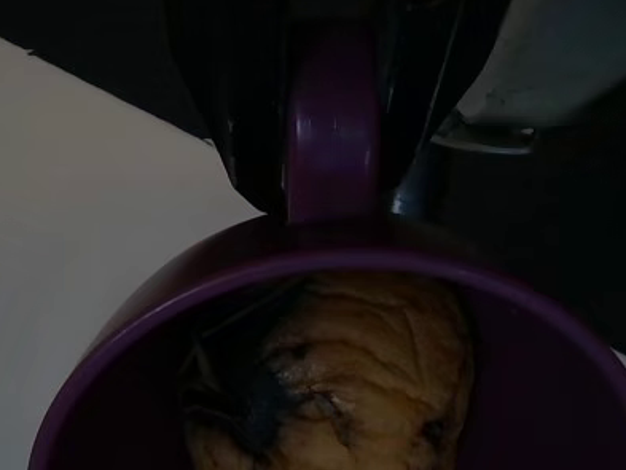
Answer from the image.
<question>Width across the handle at (333, 121), please.</question>
<answer>roughly 1.1 cm</answer>
<question>How long is the handle at (333, 121) at its longest point?</question>
<answer>roughly 2.4 cm</answer>
